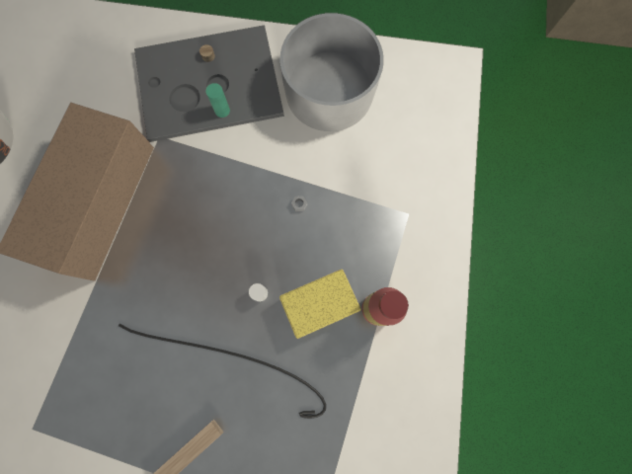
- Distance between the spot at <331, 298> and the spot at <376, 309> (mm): 73
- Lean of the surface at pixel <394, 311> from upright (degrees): 90
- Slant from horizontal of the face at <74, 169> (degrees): 0
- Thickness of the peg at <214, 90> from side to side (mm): 22
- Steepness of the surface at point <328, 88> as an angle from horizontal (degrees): 0
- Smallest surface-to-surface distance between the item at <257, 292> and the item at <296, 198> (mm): 113
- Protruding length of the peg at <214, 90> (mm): 52
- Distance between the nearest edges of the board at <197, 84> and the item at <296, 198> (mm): 127
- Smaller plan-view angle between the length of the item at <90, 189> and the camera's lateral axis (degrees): 72
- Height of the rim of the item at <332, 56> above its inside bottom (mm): 72
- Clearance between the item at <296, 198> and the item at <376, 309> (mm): 146
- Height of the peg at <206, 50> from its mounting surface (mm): 13
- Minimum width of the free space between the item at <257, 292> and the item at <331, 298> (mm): 19
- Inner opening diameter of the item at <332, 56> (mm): 127
